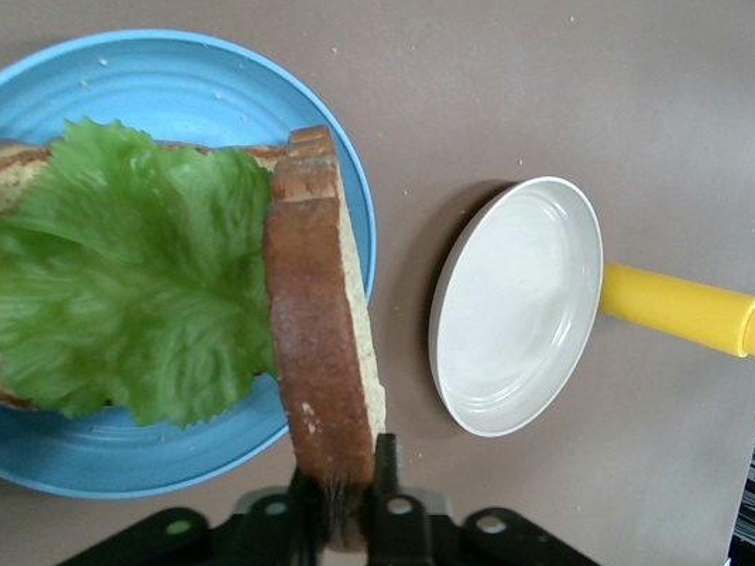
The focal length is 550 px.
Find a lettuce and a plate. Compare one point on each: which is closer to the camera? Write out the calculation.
Lettuce: at (123, 291), depth ≈ 20.3 cm
Plate: at (515, 301), depth ≈ 44.2 cm
Comparison: 20.3 < 44.2
Closer to the camera: lettuce
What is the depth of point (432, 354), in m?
0.366
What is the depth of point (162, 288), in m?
0.204
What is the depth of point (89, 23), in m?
0.215
